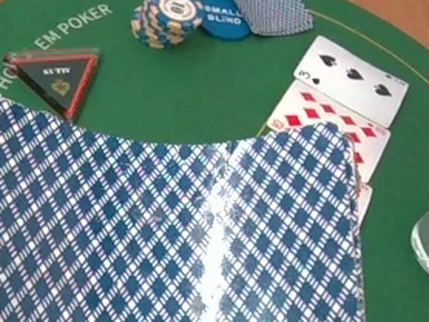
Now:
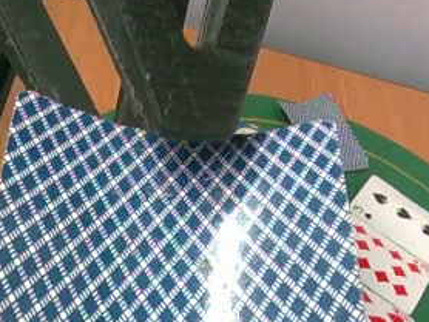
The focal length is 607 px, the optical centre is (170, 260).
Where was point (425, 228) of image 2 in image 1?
[378, 88]
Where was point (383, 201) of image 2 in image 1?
[331, 63]
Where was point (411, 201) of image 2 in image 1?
[361, 60]
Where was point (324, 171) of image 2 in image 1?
moved
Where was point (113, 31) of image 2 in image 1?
moved
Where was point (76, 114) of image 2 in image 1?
moved
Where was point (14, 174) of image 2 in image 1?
moved
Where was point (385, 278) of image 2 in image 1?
hidden
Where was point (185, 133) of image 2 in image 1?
moved
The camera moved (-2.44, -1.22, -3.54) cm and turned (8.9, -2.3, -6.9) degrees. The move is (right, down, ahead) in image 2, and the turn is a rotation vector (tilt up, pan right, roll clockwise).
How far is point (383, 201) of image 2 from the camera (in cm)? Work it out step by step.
Match in image 1: (331, 63)
Lens distortion: small
Without the rotation = (331, 63) rotated by (-8.9, 2.3, 6.9) degrees = (368, 182)
Shift in y = 182 - 201 = -19 px
Pixels from centre = 182 - 260 = -78 px
Depth = (focal length * move down - pixels from centre * move ahead) / shift = (607 * (-1.22) - (-78) * (-3.54)) / (-19) = (-740.54 - 276.12) / (-19) = -1016.66 / (-19) = 53.5 cm
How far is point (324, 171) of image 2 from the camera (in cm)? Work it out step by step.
Match in image 1: it moved, so can't triangulate
Depth by eye ~ 9.8 cm
